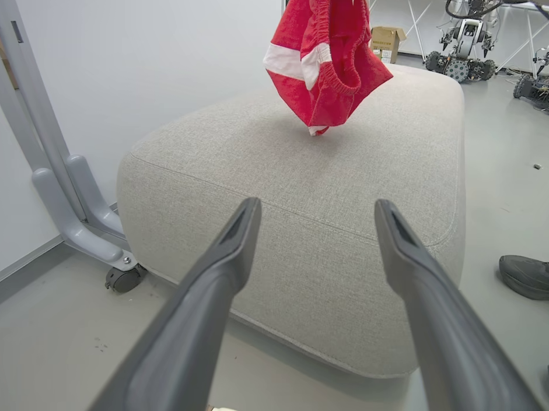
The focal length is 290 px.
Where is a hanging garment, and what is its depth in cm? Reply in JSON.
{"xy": [327, 55], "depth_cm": 31.9}
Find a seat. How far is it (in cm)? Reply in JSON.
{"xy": [314, 184], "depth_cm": 37.0}
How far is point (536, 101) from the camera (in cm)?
212.2
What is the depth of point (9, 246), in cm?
52.6
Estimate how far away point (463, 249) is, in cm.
36.6
